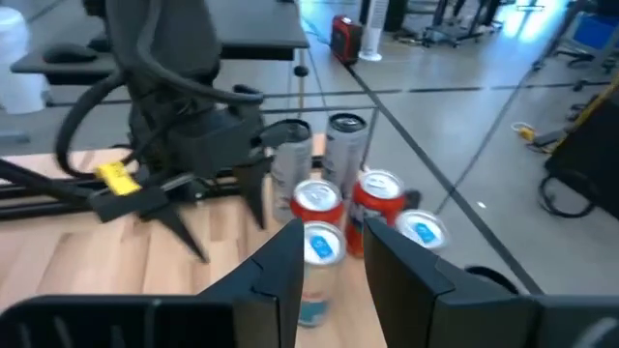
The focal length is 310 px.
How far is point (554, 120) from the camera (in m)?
2.79
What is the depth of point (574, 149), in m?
1.95
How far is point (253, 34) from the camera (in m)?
0.89
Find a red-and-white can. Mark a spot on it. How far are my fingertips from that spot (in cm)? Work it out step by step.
Where the fingertips would meet: at (337, 228), depth ≈ 10.9 cm
Red-and-white can: at (316, 204), depth ≈ 35.9 cm
Forward = object depth − fingertip depth = 35.9 − 10.9 = 25.0 cm
Right of the fingertips ≈ 0.1 cm
Down from the fingertips ≈ 1.5 cm
Straight-line distance = √(forward² + right² + down²) = √(25.0² + 0.1² + 1.5²) = 25.0 cm
